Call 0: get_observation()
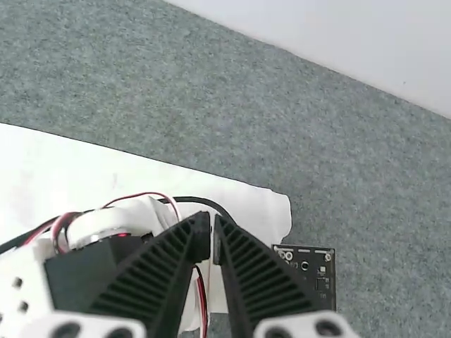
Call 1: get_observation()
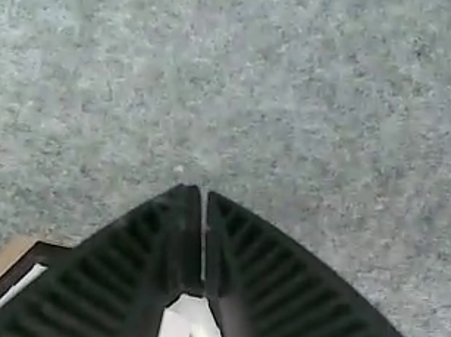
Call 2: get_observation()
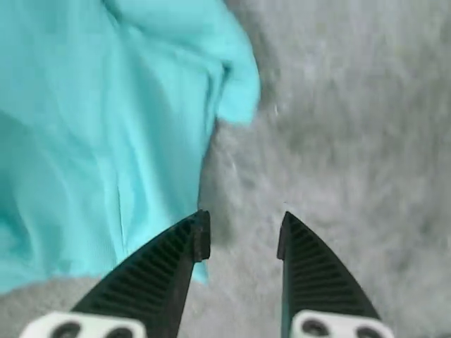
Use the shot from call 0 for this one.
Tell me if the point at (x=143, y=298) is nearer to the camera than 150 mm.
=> yep
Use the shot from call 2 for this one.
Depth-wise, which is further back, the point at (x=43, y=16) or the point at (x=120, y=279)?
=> point at (x=43, y=16)
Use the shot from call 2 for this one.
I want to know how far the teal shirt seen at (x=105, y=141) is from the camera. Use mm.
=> 165
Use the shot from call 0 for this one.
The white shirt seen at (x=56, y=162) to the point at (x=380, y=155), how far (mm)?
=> 424
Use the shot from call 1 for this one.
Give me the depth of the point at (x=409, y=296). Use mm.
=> 255
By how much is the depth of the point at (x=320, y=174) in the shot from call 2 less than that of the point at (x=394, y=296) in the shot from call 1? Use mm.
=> 85
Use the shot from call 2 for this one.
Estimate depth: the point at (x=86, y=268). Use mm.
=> 206
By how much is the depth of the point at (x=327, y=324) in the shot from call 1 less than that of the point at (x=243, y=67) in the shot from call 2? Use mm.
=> 50
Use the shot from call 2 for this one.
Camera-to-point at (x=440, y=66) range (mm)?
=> 145
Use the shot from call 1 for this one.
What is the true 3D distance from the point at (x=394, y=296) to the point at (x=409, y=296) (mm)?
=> 5
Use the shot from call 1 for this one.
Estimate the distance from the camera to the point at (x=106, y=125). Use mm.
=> 221
